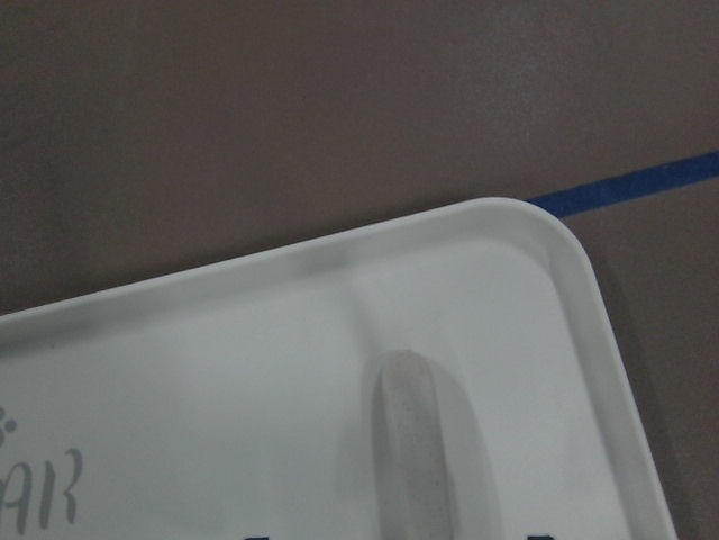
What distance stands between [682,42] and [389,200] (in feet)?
0.436

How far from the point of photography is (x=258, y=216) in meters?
0.193

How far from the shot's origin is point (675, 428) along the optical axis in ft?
0.594

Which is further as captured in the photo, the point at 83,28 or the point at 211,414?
the point at 83,28

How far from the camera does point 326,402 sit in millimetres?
181

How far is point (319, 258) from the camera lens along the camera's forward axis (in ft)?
0.599

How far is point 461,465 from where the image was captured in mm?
178

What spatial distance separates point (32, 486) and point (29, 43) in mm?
166

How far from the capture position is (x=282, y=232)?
192mm

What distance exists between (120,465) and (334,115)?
0.146 meters

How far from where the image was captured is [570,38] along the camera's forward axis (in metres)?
0.205

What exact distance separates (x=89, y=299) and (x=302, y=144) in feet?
0.303

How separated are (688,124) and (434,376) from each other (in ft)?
0.450

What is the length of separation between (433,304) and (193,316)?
85 mm

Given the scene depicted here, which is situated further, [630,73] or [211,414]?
[630,73]

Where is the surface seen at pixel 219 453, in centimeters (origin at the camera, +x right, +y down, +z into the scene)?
(-4.8, 6.1, 17.8)

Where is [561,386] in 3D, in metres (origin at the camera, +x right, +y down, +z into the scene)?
(0.070, 0.039, 0.182)

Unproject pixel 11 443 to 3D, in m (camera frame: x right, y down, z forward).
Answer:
(-0.119, 0.058, 0.178)

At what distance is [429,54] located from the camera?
0.204m

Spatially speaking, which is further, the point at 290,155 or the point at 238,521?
the point at 290,155

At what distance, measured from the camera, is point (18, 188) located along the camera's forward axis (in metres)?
0.195
